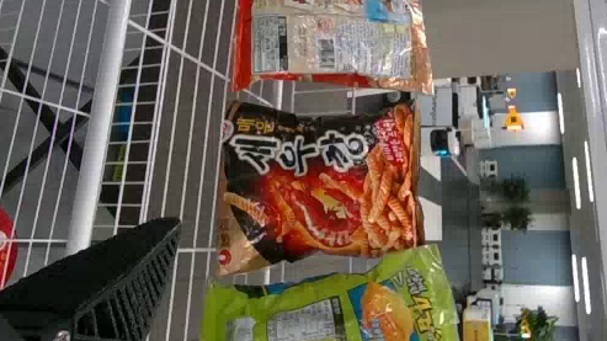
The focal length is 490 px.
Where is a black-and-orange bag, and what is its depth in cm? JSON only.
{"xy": [320, 190], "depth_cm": 45.4}
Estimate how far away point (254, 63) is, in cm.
48.3
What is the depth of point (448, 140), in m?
4.41
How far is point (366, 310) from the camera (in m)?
0.43
